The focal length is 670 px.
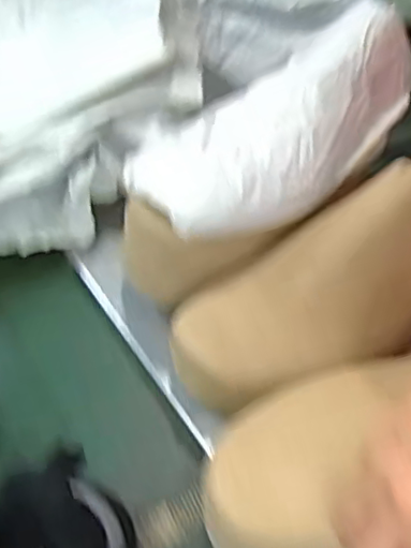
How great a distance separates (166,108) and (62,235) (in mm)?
137

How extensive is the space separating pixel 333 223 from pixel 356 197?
0.024 m

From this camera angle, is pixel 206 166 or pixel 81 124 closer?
pixel 206 166

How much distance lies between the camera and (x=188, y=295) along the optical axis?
1.611 ft

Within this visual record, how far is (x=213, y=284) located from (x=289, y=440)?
0.474 ft

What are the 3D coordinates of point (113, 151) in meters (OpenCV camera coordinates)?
(-0.073, -0.097, 0.548)

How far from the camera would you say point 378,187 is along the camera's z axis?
0.467 m

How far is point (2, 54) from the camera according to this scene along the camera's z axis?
0.702 meters

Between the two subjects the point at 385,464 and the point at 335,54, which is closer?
the point at 385,464

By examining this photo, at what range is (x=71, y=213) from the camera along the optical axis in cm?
56.7

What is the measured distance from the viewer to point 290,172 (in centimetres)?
45.6

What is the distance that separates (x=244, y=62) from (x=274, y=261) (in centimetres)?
52.1

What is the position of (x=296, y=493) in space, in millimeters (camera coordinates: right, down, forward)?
(51, 122, 363)

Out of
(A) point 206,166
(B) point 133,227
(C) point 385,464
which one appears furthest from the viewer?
(B) point 133,227

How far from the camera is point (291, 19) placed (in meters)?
0.903

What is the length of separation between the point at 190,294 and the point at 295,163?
0.120 m

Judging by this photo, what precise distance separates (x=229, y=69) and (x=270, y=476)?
0.668 metres

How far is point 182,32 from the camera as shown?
0.676 meters

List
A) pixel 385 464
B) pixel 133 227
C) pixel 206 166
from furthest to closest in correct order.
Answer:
pixel 133 227
pixel 206 166
pixel 385 464

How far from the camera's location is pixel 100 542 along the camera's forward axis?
41.0cm

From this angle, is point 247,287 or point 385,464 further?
point 247,287

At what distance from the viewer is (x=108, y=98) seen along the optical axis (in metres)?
0.524

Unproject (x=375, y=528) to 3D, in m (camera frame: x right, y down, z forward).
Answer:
(0.076, 0.114, 0.291)
